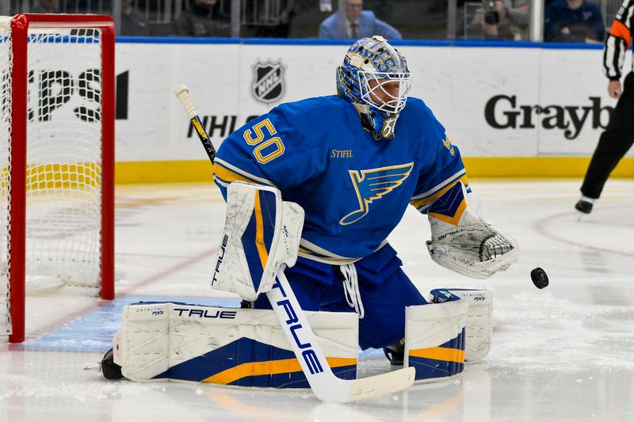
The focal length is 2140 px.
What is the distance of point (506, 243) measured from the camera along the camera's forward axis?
5605 millimetres

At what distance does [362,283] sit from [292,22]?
29.5 ft

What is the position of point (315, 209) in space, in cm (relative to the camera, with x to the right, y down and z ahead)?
(0, 0, 523)

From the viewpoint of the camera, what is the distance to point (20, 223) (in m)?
5.86

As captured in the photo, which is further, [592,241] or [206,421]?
[592,241]

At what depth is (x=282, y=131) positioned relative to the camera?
5044 millimetres

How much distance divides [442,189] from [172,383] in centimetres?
98

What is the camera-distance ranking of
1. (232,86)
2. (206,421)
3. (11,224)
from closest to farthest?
(206,421)
(11,224)
(232,86)

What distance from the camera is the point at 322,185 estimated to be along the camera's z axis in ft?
17.0

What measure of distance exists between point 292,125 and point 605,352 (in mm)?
1372

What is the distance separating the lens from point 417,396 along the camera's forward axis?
16.5ft

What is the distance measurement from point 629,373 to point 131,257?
3.58 meters

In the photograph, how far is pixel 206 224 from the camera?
10674mm

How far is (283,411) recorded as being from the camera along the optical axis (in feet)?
15.6

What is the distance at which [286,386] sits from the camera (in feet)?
16.6

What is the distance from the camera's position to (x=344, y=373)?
5.01m

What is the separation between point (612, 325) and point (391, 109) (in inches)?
71.1

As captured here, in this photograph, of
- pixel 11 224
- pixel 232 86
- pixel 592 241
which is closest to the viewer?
pixel 11 224

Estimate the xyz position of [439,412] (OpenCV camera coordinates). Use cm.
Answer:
(27, 45, 479)

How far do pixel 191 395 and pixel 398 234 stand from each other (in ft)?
17.3

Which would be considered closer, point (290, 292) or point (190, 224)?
point (290, 292)

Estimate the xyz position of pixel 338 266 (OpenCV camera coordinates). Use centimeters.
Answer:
(5, 14, 535)
